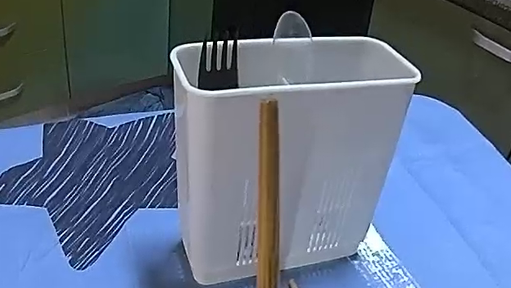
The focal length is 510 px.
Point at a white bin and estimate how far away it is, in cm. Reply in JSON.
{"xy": [344, 105], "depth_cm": 27.9}
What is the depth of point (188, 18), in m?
1.64
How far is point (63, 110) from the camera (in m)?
1.71
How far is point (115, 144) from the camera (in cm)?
46.9
